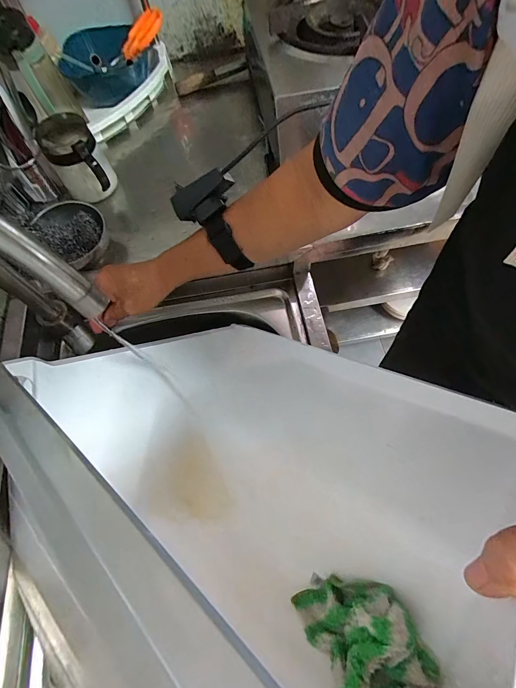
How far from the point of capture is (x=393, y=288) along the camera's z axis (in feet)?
2.833

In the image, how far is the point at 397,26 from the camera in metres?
0.170

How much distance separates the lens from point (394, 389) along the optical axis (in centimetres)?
38.1

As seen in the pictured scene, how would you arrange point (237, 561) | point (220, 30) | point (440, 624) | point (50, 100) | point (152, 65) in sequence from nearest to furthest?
point (440, 624) → point (237, 561) → point (50, 100) → point (152, 65) → point (220, 30)

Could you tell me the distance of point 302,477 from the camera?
0.407m

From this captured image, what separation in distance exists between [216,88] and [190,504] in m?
0.808

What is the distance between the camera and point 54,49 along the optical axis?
0.604 m

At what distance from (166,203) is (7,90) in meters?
0.250

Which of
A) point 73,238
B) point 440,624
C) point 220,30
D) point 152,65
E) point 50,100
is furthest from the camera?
point 220,30

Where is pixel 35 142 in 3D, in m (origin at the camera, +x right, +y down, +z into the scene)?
(-0.352, -0.319, 0.510)

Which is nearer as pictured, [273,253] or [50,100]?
[273,253]

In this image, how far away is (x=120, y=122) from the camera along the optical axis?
633 millimetres

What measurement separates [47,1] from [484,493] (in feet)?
3.931

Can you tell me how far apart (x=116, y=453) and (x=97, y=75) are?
69.5cm

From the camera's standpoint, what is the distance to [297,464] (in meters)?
0.417

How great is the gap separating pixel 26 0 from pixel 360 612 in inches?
48.52

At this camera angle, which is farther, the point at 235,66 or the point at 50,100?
the point at 235,66

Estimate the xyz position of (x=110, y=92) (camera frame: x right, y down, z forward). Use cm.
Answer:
(-29.2, -49.8, 63.8)

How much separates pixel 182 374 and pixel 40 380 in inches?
6.69

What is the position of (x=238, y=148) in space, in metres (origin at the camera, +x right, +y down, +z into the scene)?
(-0.038, -0.382, 0.630)

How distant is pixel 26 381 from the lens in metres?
0.325

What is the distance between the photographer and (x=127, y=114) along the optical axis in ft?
2.093

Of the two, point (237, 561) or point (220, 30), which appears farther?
point (220, 30)
